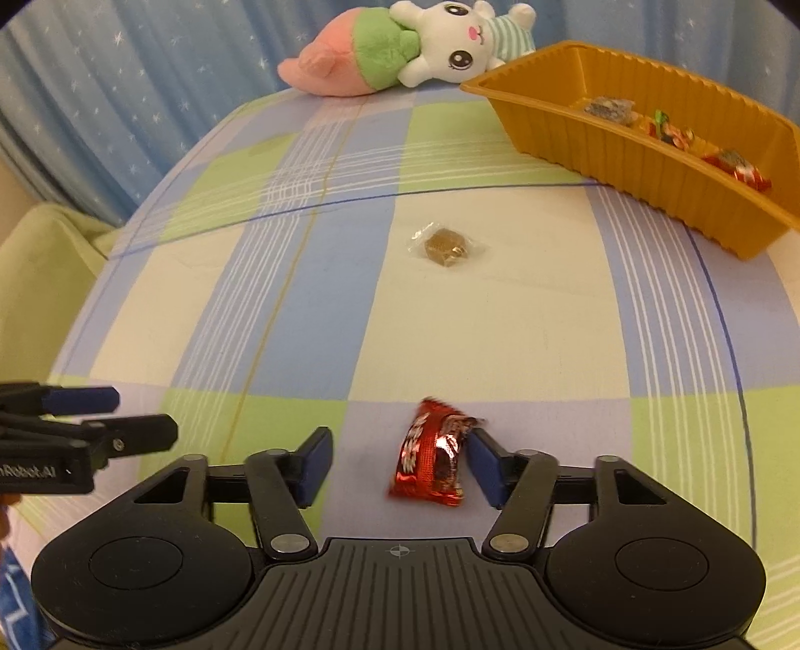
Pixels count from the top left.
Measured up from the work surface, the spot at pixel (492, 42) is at 5.4 cm.
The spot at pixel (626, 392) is 0.0 cm above the work surface.
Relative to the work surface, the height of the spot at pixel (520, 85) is 4.9 cm.
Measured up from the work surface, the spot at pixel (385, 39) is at 8.2 cm.
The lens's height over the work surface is 17.4 cm.
